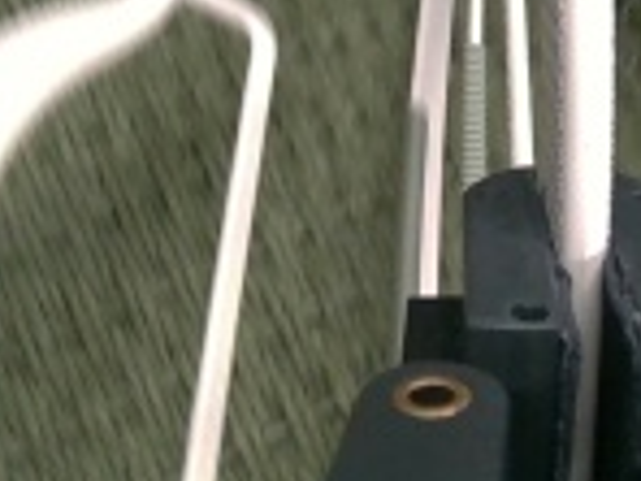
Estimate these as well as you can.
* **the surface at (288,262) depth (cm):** 26.1
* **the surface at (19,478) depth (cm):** 24.0
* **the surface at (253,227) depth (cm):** 26.5
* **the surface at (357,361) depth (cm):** 25.2
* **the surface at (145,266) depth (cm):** 26.0
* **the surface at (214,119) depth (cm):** 27.6
